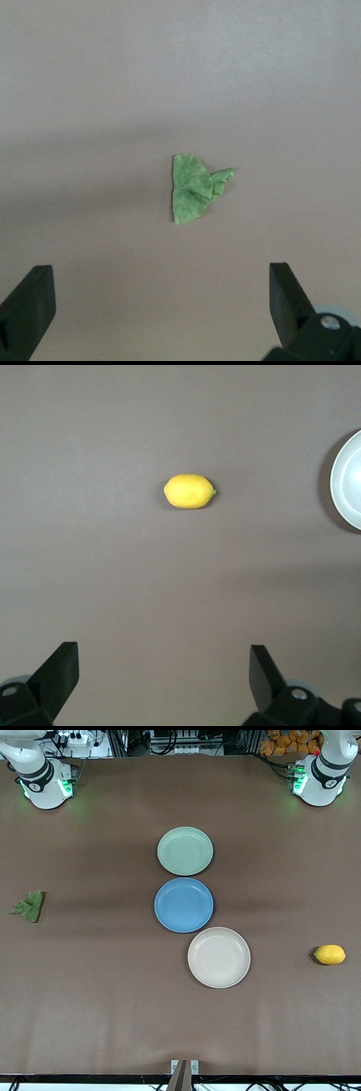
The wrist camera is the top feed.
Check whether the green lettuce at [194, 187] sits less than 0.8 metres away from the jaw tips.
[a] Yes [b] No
a

